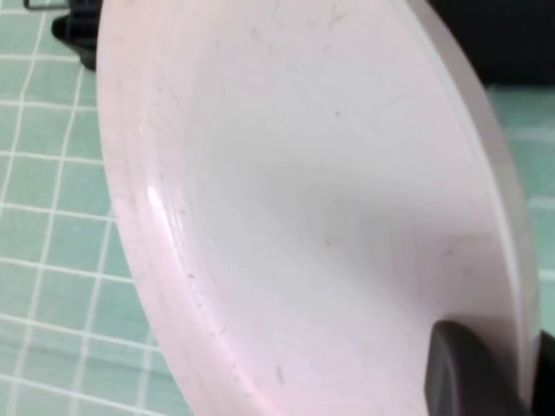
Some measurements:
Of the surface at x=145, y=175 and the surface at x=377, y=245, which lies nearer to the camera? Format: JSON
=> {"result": "surface at x=377, y=245"}
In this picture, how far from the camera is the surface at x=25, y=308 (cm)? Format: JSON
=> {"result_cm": 39.3}
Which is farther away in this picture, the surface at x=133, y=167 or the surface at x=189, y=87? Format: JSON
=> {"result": "surface at x=133, y=167"}
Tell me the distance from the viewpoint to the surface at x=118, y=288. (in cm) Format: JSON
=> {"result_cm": 37.3}
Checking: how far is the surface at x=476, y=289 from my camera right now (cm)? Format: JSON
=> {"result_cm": 10.8}
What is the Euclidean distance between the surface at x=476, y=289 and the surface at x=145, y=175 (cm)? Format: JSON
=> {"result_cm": 14.6}
